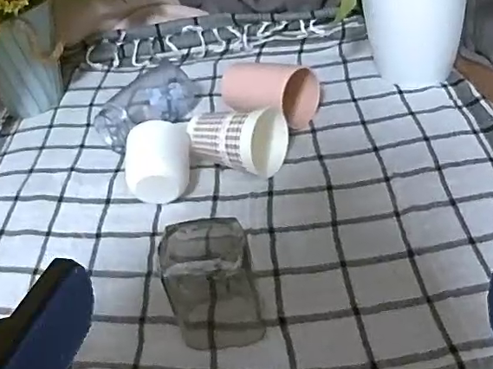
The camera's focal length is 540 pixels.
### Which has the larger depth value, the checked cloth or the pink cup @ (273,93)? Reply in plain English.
The pink cup is further.

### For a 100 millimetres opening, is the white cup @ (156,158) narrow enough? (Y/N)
Y

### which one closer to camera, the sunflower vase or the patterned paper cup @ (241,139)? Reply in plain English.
The closer one is the patterned paper cup.

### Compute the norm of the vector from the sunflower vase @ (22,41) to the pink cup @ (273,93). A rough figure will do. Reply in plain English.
Just about 353 millimetres.

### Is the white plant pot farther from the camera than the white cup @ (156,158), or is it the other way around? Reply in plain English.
It would be the white plant pot.

